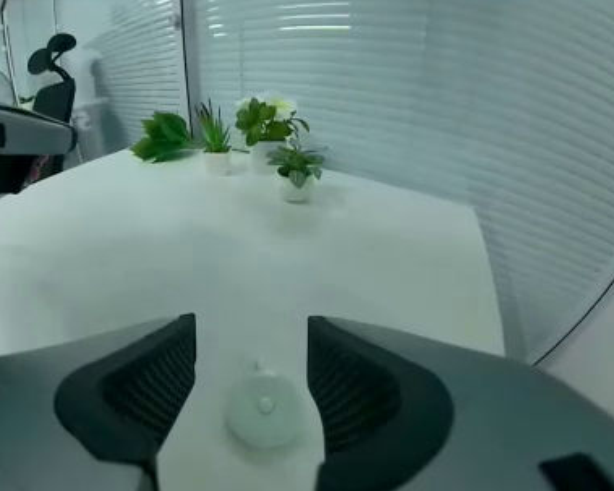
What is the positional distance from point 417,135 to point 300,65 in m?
0.259

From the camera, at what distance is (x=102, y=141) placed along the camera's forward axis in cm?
90.7

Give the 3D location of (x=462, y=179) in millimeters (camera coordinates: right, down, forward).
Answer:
(288, -109, 419)

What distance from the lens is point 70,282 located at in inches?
7.46

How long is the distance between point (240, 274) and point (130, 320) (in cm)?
11.4

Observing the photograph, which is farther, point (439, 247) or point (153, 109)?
point (153, 109)

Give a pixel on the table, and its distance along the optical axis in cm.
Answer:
(213, 240), 28.1 cm

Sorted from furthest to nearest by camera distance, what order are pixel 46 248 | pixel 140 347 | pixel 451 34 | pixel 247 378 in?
1. pixel 451 34
2. pixel 46 248
3. pixel 247 378
4. pixel 140 347

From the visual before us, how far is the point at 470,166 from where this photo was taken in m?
0.401

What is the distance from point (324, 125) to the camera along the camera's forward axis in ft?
1.509

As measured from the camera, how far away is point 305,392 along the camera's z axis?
6.65 inches

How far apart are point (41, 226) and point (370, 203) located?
0.523 m

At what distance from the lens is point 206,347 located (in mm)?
181

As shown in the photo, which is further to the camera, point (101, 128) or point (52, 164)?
point (101, 128)

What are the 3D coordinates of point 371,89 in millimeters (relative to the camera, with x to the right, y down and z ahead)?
(129, -271, 390)

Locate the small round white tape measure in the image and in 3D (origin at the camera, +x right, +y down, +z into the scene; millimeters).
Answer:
[266, 410], at (-22, 113, 155)

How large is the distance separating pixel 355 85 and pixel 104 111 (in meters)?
1.129

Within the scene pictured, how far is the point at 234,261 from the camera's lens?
0.850 feet

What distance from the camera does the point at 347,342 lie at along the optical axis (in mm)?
80
